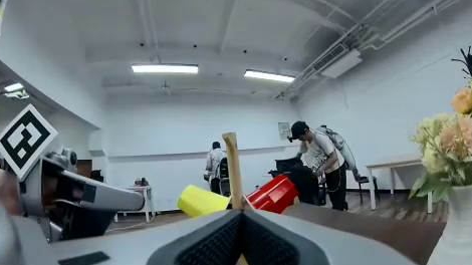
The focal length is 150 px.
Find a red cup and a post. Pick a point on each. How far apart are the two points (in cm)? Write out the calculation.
Red cup: at (272, 194), depth ≈ 24.6 cm
Post: at (232, 172), depth ≈ 25.2 cm
Gap in the image plane ≈ 7.8 cm
Depth gap = 25.2 − 24.6 = 0.6 cm
Total distance = √(gap in the image plane² + depth gap²) = √(7.8² + 0.6²) = 7.8 cm
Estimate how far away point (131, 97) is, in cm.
333.1
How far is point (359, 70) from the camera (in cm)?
281.1
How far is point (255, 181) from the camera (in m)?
4.009
